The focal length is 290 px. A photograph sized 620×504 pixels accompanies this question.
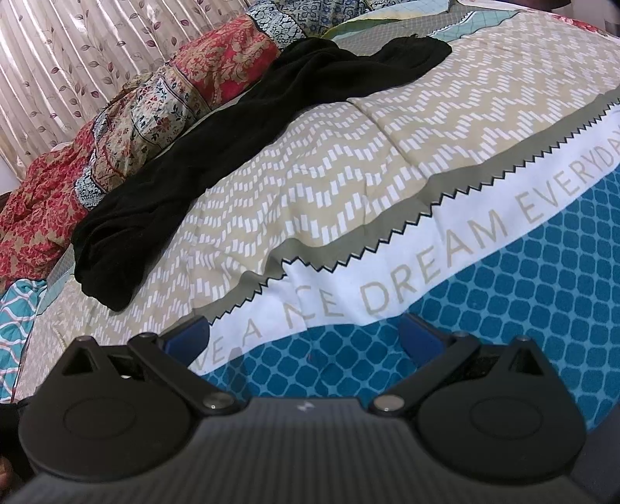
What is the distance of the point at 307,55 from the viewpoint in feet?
0.964

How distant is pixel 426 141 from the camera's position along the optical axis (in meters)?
0.183

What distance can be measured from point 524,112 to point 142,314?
0.382 m

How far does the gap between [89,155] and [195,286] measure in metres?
0.887

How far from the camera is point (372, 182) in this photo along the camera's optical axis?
0.620 feet

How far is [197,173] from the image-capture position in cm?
35.1

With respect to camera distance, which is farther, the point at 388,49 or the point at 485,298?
the point at 388,49

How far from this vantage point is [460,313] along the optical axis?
4.55 inches

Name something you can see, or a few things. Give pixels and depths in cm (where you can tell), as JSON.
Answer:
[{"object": "pants", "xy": [217, 155], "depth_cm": 34.5}, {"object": "leaf-patterned curtain", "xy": [78, 47]}]

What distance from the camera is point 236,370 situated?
0.497 ft

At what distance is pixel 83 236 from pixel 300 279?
0.304m

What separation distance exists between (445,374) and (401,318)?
62 millimetres

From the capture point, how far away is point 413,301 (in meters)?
0.133

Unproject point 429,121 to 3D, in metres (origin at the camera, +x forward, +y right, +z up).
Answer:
(0.203, 0.103, 0.105)

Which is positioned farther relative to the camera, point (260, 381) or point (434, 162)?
point (434, 162)

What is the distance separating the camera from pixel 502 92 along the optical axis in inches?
7.04

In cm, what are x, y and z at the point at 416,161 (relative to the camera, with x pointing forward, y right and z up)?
(17.4, 7.5, 5.8)

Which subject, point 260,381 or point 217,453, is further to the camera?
point 260,381
